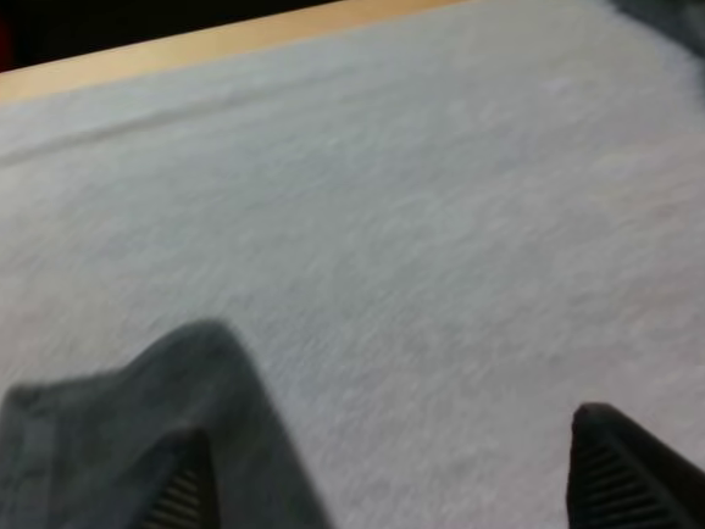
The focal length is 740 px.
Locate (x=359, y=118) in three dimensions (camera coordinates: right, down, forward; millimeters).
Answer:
(5, -114, 583)

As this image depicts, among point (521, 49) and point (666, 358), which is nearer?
point (666, 358)

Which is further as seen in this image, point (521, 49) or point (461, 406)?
point (521, 49)

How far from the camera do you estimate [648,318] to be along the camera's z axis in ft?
1.38

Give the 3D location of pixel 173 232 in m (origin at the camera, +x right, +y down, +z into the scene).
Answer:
(-0.122, -0.022, 0.508)

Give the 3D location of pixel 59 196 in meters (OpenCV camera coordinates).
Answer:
(-0.211, -0.049, 0.542)

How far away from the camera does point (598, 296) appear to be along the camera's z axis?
1.431 ft

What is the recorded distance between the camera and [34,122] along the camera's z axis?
1.972 ft

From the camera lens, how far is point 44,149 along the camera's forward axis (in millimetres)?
569

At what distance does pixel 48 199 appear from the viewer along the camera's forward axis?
21.26 inches

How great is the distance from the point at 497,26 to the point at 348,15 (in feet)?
0.43

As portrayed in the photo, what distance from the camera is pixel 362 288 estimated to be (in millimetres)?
457

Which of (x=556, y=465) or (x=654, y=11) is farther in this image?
(x=654, y=11)

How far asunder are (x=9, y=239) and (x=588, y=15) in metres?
0.50

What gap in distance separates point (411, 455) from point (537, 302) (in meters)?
0.13

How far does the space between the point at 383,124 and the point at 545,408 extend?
0.28 m

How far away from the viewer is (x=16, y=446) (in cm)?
36.1

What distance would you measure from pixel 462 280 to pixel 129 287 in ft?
0.68

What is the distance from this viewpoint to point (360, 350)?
0.42 metres

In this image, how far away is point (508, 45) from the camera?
0.62 m

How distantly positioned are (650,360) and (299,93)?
348 mm
